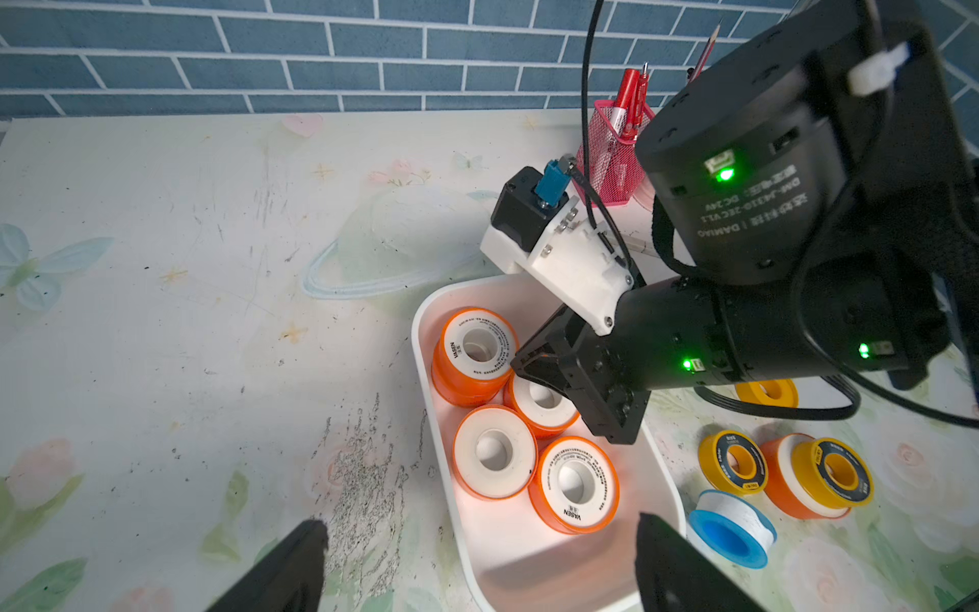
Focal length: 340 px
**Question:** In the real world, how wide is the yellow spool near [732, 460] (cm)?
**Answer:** My estimate is 6.0 cm.

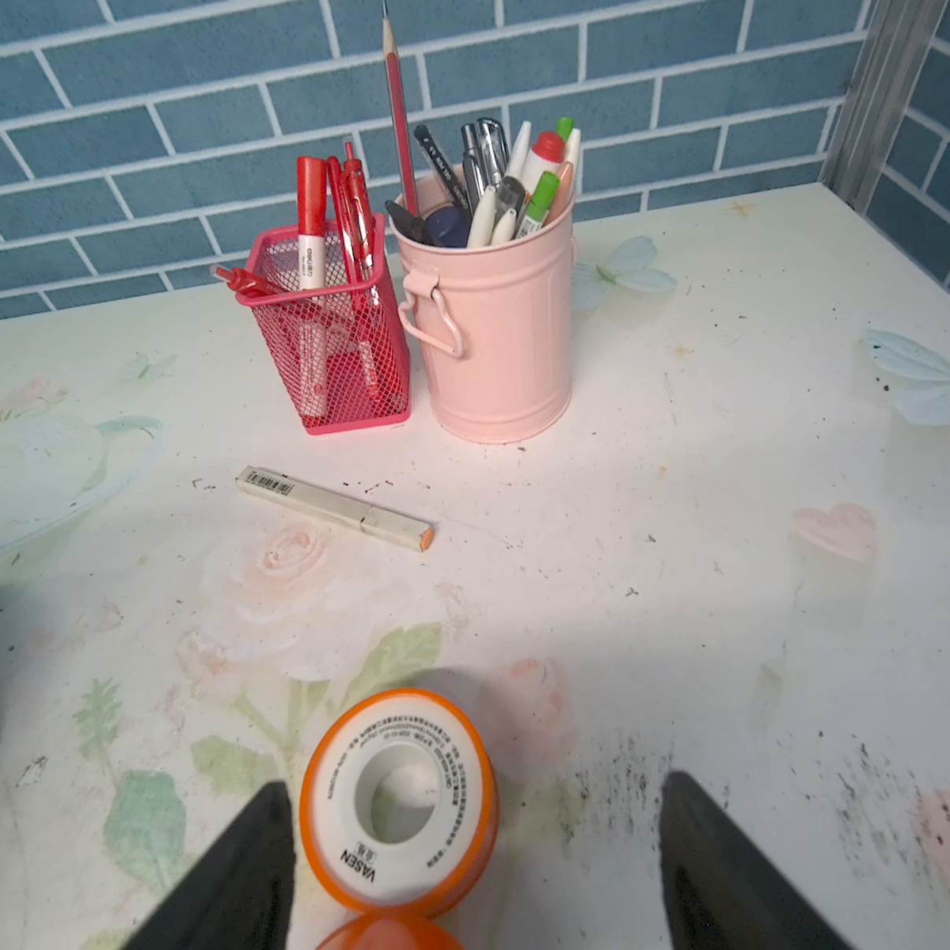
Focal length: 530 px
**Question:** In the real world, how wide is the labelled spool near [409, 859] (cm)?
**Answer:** My estimate is 7.4 cm.

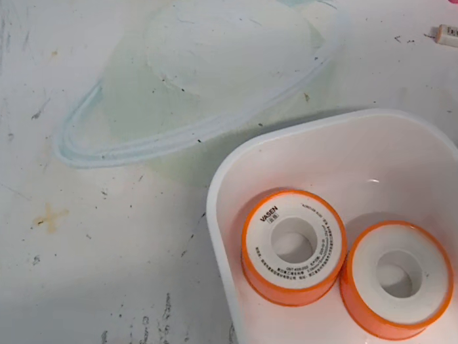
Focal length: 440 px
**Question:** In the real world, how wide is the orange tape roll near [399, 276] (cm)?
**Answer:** My estimate is 7.0 cm.

